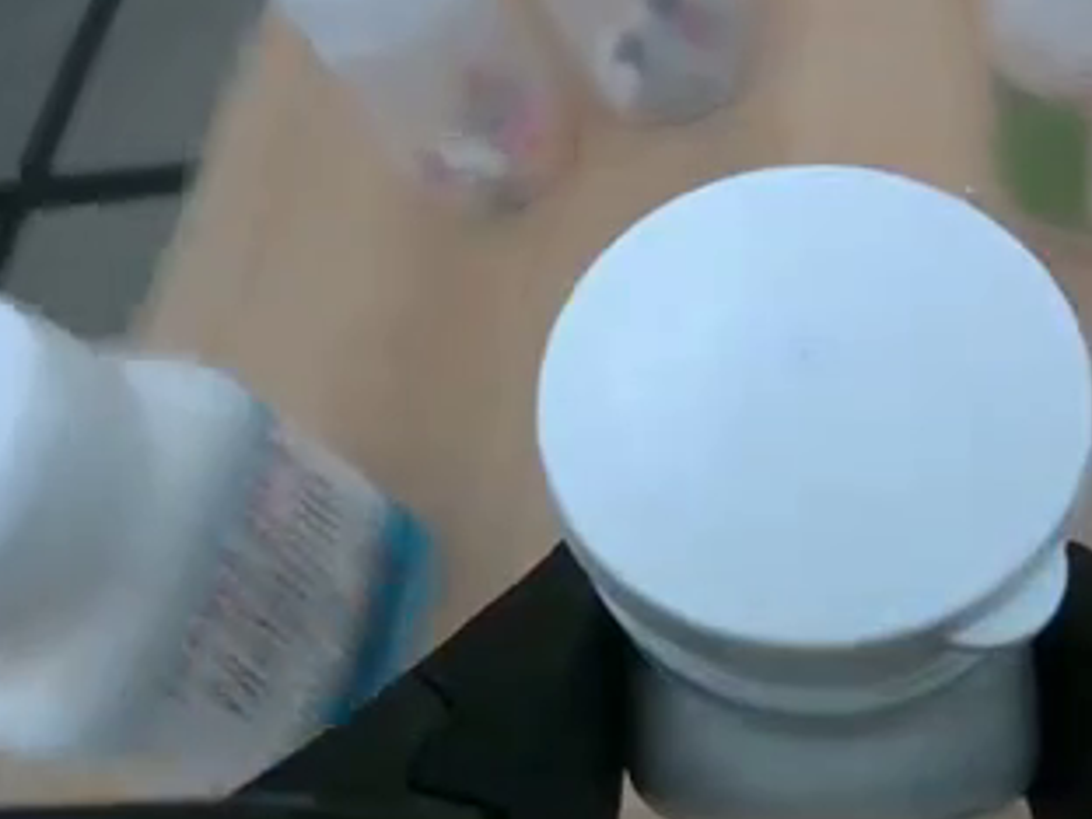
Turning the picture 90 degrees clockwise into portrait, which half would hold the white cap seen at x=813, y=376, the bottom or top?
bottom
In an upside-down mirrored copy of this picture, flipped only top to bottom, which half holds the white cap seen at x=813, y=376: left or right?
right
